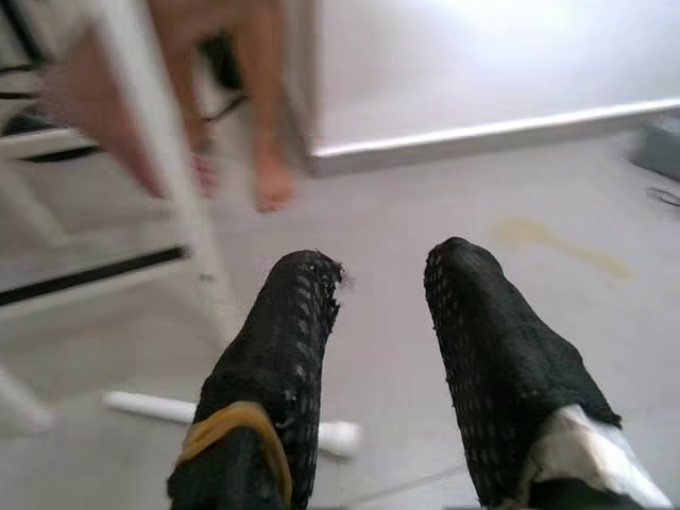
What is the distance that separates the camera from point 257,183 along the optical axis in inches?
42.64

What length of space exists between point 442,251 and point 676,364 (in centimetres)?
98.1

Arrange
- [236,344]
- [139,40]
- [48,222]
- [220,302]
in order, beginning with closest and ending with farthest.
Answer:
[236,344] < [139,40] < [220,302] < [48,222]

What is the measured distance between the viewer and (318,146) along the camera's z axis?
1.087 m

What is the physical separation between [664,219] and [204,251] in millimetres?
1102

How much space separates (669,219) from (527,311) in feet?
4.169

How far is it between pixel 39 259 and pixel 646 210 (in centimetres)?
143.6

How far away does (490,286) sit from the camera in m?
0.072

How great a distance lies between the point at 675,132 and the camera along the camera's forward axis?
1.099 meters

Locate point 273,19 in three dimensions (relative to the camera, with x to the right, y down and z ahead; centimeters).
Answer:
(-13.4, -47.5, 88.1)

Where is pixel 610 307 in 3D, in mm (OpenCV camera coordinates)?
(563, 118, 887)

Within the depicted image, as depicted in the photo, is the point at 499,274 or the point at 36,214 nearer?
the point at 499,274

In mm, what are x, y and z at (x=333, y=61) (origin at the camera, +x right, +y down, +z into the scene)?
(-13, -411, 929)

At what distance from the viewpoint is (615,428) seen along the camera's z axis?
0.065 m

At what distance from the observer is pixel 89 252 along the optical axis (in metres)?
0.947

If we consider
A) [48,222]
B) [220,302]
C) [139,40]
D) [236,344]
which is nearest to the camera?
[236,344]

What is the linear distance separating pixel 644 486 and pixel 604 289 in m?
1.001

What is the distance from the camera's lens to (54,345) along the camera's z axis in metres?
0.829

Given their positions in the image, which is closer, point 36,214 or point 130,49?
point 130,49

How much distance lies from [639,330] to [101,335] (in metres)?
1.067

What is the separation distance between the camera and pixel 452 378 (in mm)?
76

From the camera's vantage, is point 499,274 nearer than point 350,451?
Yes

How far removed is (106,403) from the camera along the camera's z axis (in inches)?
29.82
